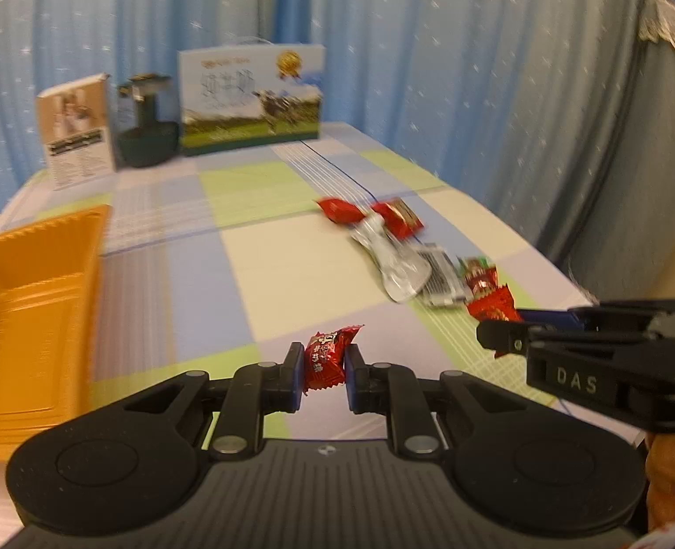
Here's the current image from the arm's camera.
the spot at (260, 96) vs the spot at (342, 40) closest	the spot at (260, 96)
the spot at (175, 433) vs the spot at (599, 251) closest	the spot at (175, 433)
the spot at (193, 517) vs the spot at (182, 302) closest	the spot at (193, 517)
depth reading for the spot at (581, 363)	3.7 inches
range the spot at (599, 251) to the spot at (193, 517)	52.9 inches
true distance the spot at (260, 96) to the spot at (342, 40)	13.1 inches
